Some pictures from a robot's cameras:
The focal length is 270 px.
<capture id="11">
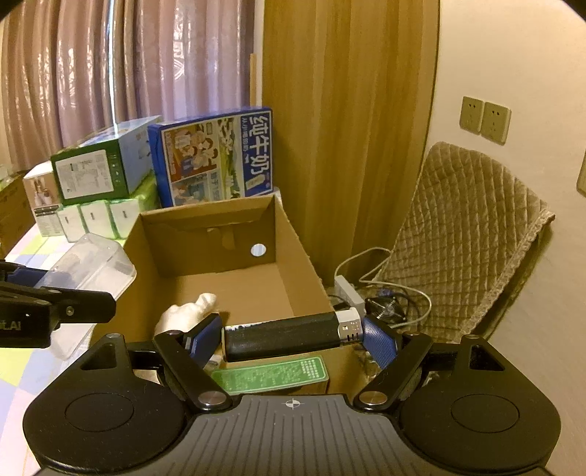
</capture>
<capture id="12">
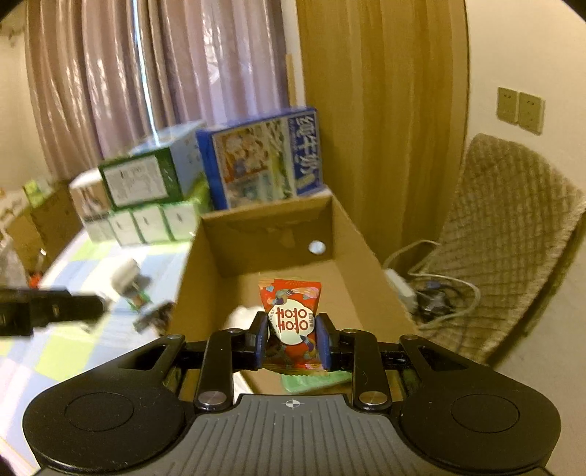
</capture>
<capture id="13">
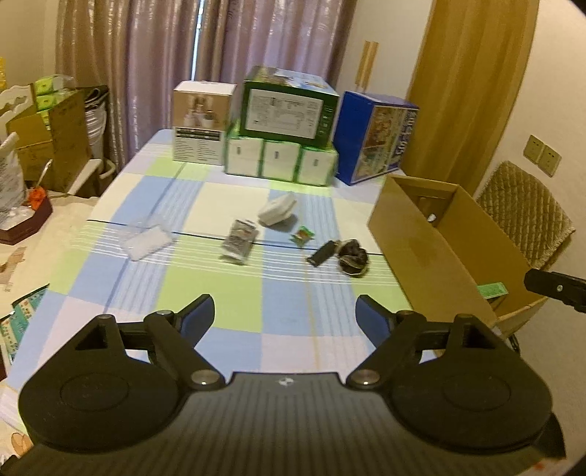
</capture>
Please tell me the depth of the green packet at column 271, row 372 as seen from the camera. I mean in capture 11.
Approximately 0.249 metres.

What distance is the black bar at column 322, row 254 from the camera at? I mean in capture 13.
Approximately 0.469 metres.

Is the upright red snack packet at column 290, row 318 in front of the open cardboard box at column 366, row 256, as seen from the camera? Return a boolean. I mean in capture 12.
True

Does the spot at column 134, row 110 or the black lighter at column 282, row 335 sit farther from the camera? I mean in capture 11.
The spot at column 134, row 110.

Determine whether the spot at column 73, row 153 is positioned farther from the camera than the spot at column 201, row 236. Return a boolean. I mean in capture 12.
True

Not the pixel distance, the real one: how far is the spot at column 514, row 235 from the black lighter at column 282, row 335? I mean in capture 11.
Approximately 0.499 metres.

